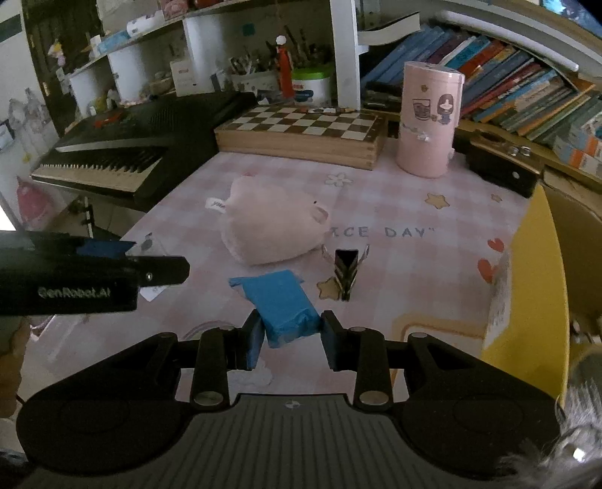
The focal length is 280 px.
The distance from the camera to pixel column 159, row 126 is 549 mm.
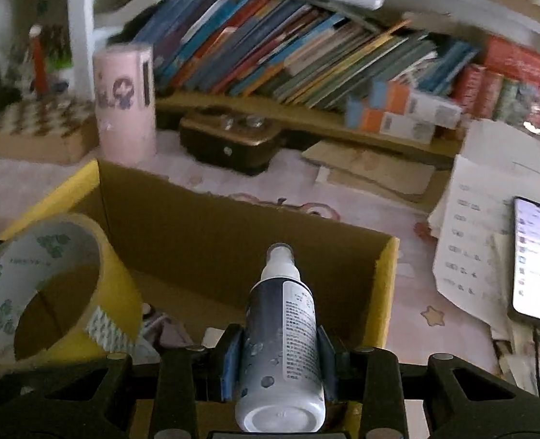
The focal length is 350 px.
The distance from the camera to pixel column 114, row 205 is 282 mm.
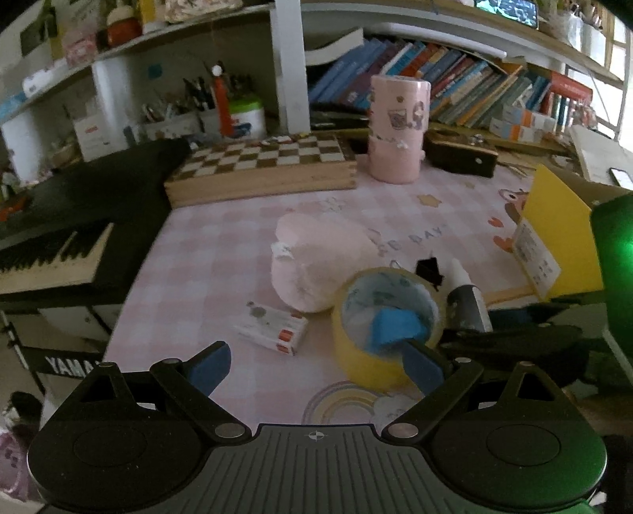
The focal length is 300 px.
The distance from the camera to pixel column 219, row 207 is 399 mm.
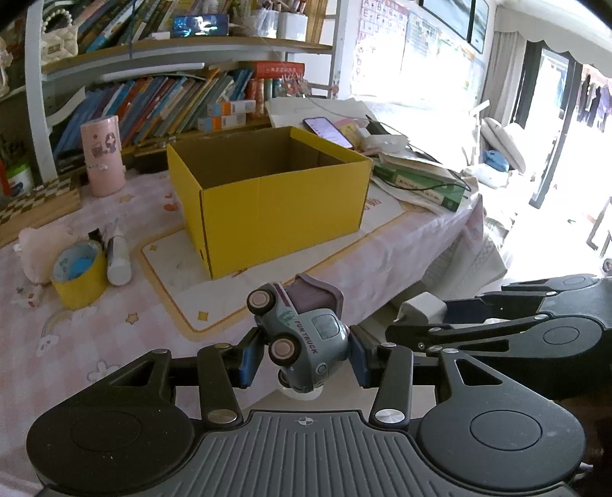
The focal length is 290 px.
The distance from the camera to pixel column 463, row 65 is 1946 mm.
